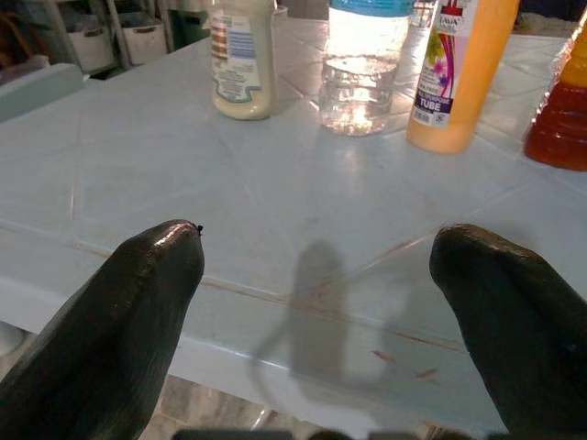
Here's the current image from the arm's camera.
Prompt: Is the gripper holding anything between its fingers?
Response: No, there is nothing between the gripper's fingers.

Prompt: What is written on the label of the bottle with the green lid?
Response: No bottle here has a visible green lid.

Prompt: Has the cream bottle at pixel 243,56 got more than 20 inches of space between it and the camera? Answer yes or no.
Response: no

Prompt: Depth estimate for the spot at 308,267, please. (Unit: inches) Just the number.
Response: 8

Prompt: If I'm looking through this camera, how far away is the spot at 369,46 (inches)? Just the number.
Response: 11

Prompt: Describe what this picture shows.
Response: Two dark gripper fingers reach over a worn, pale table with several bottles and containers standing toward its far side.

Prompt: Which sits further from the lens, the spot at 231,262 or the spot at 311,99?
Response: spot at 311,99

